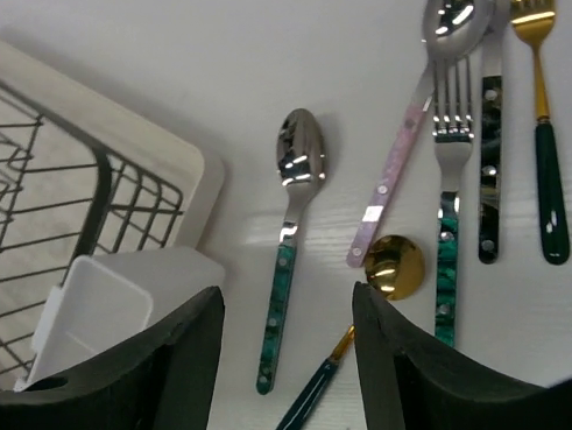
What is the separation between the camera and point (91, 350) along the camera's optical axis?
0.26 meters

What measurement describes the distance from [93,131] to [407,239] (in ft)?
0.94

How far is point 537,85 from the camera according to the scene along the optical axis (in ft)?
0.89

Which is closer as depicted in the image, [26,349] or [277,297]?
[277,297]

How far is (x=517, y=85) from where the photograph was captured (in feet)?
0.91

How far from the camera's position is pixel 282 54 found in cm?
35.4

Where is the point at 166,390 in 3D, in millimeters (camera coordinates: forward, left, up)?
(86, 22, -33)

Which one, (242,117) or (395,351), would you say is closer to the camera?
(395,351)

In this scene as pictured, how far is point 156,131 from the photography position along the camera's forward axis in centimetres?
37.4

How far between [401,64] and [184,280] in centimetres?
20.1

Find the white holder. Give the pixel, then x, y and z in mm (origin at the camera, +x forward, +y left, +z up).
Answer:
(103, 300), at (247, 98, -46)

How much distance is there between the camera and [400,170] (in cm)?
30.2

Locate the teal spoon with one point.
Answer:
[294,224]

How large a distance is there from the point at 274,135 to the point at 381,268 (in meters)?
0.14

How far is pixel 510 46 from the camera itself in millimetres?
280

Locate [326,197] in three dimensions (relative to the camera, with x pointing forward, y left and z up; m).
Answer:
(0.332, -0.030, 0.012)

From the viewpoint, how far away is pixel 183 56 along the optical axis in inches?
15.64

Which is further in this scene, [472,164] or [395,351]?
[472,164]

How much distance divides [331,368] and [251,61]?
241mm
